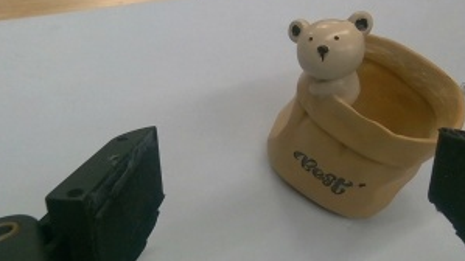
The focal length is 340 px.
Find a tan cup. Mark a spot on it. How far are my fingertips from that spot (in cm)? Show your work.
Where the fingertips would meet: pixel (291, 145), depth ≈ 11.2 cm
Tan cup: pixel (349, 151), depth ≈ 15.7 cm
Ahead = object depth - fingertip depth = 15.7 - 11.2 = 4.5 cm
Right of the fingertips ≈ 3.1 cm
Down from the fingertips ≈ 0.3 cm
Total distance = √(ahead² + right² + down²) = √(4.5² + 3.1² + 0.3²) = 5.5 cm
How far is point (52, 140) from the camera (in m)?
0.202
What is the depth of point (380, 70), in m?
0.193
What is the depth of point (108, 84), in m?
0.237
